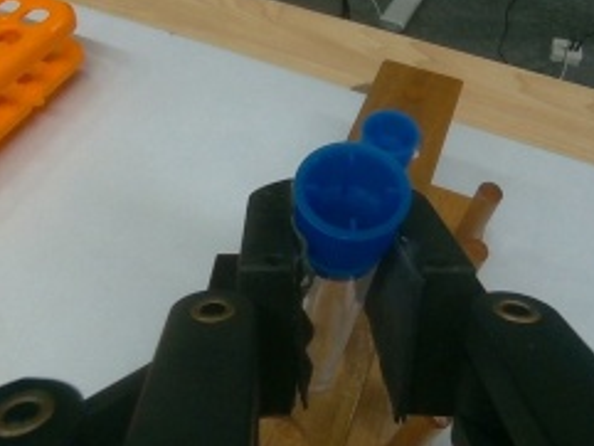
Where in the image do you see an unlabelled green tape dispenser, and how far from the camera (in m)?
No unlabelled green tape dispenser in view, so I can't say.
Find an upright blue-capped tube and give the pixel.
[351, 200]
